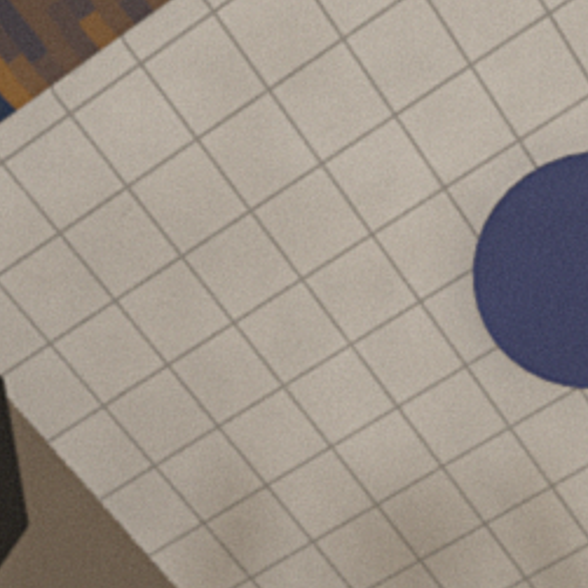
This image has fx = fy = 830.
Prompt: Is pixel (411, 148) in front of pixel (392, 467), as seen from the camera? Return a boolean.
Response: true

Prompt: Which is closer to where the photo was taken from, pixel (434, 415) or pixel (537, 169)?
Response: pixel (537, 169)

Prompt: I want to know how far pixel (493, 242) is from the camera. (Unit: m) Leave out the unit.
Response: 0.28

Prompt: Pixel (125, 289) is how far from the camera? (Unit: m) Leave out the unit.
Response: 0.31

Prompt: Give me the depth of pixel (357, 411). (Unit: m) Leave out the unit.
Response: 0.31

